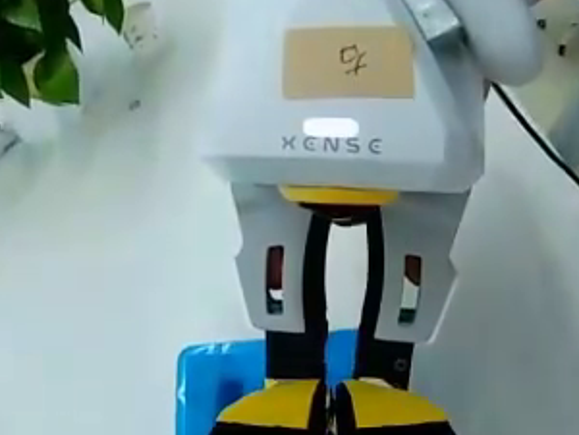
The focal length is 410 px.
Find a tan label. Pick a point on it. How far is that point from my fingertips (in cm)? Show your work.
Where the fingertips would meet: at (341, 389), depth: about 11.6 cm
Tan label: at (327, 60), depth: about 7.9 cm
Forward = object depth - fingertip depth = 7.9 - 11.6 = -3.7 cm
Right of the fingertips: about -0.4 cm
Down from the fingertips: about -8.6 cm
Total distance = sqrt(forward^2 + right^2 + down^2) = sqrt((-3.7)^2 + (-0.4)^2 + (-8.6)^2) = 9.4 cm
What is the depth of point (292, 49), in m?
0.08
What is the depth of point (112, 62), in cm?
62.1
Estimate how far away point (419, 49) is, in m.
0.08
